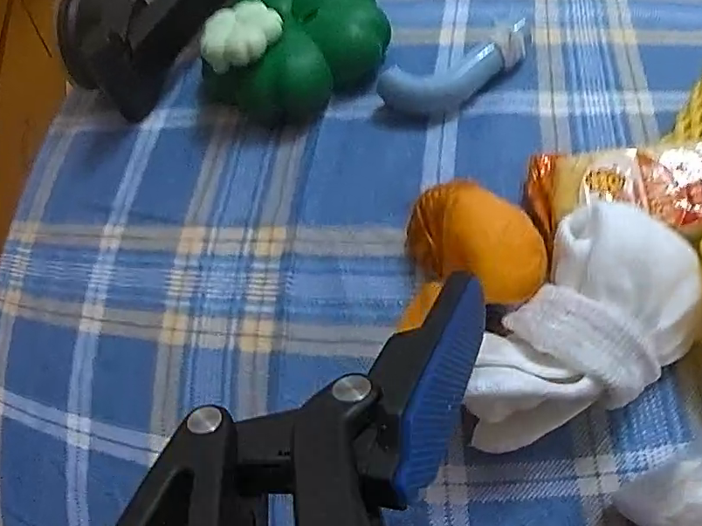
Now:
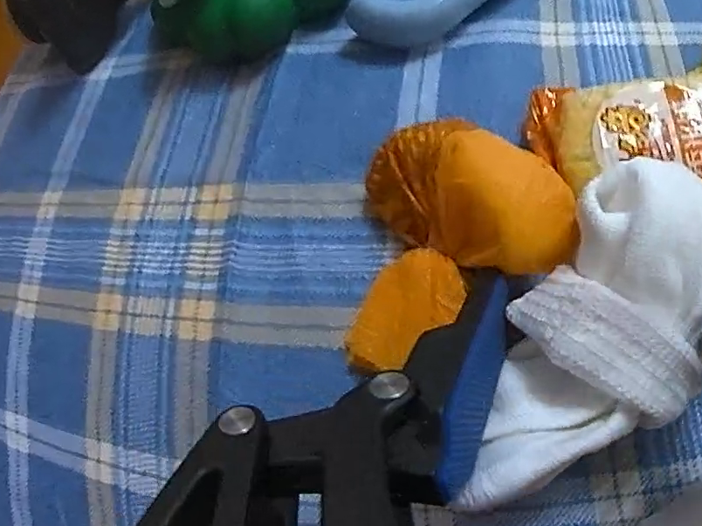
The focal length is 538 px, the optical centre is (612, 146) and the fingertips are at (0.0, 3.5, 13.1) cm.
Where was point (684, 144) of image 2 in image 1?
[650, 201]
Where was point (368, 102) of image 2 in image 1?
[397, 162]
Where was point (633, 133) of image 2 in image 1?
[610, 192]
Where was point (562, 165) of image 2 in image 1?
[554, 218]
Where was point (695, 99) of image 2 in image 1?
[661, 163]
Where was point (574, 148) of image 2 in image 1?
[564, 204]
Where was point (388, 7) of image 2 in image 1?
[412, 82]
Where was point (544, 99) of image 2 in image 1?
[541, 163]
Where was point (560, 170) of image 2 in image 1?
[552, 222]
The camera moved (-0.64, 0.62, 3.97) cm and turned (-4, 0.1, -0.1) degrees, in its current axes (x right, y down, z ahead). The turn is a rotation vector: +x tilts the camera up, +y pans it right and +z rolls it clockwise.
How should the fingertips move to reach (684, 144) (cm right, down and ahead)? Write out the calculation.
Same point in image 1: (650, 201)
Lens distortion: small
Corrected for the turn = (650, 201) rotated by (4, -0.1, 0.1) degrees = (649, 163)
Disparity in x = 649 - 684 = -35 px
Pixels from centre = 649 - 612 = 37 px
Depth = (focal length * move right - pixels from centre * move ahead) / disparity = (538 * (-0.64) - 37 * 3.97) / (-35) = (-344.32 - 146.89) / (-35) = -491.21 / (-35) = 14.0 cm
Right of the camera = (x - centre x) * depth / focal length = (684 - 612) * 14.0 / 538 = 1.9 cm
Down from the camera = (y - centre y) * depth / focal length = (144 - 146) * 14.0 / 538 = -0.1 cm
From the fingertips = (right, down, depth) - fingertips = (1.9, -0.1, 14.0) - (0.0, 3.5, 13.1) = (1.9, -3.6, 0.9) cm
Would the fingertips close on that exact spot? no
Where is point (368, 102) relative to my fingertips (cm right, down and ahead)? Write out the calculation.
Same point in image 1: (397, 162)
Lens distortion: too large to triangulate
Estimated depth: about 16.1 cm
Right of the camera: about -7.9 cm
Down from the camera: about -1.4 cm
From the fingertips = (right, down, depth) - fingertips = (-7.9, -1.4, 16.1) - (0.0, 3.5, 13.1) = (-7.9, -4.9, 3.0) cm
Would the fingertips close on that exact spot? no
